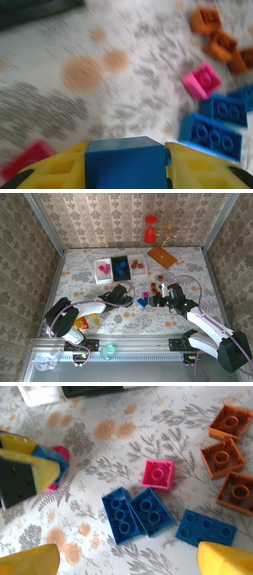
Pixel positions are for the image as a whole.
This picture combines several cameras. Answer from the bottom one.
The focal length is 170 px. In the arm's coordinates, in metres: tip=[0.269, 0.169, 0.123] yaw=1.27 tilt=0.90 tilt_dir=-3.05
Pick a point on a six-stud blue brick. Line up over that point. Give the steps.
Six-stud blue brick: at (205, 528)
Spot straight below the gripper: (171, 550)
Error right in the picture ≈ 0.038 m
Error up in the picture ≈ 0.018 m
Picture right, in the arm's axes = (cos(yaw), sin(yaw)) = (cos(1.27), sin(1.27)) = (0.296, 0.955)
Picture up, in the arm's axes = (-sin(yaw), cos(yaw)) = (-0.955, 0.296)
Move = error right × picture right + error up × picture up = 0.038 × (0.296, 0.955) + 0.018 × (-0.955, 0.296) = (-0.006, 0.042) m
New position = tip + move = (0.269, 0.169) + (-0.006, 0.042) = (0.263, 0.211) m
Length of the move = √((-0.006)² + 0.042²) = 0.042 m
Lined up before moving (within 0.02 m)? 0.042 ≥ 0.02, so no
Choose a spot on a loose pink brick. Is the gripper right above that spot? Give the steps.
Loose pink brick: at (158, 475)
Spot straight below the gripper: (171, 550)
Error right in the picture ≈ -0.002 m
Error up in the picture ≈ 0.085 m
Picture right, in the arm's axes = (cos(yaw), sin(yaw)) = (cos(1.27), sin(1.27)) = (0.296, 0.955)
Picture up, in the arm's axes = (-sin(yaw), cos(yaw)) = (-0.955, 0.296)
Move = error right × picture right + error up × picture up = -0.002 × (0.296, 0.955) + 0.085 × (-0.955, 0.296) = (-0.082, 0.023) m
New position = tip + move = (0.269, 0.169) + (-0.082, 0.023) = (0.187, 0.192) m
Length of the move = √((-0.082)² + 0.023²) = 0.085 m
Lined up (within 0.02 m)? 0.085 ≥ 0.02, so no
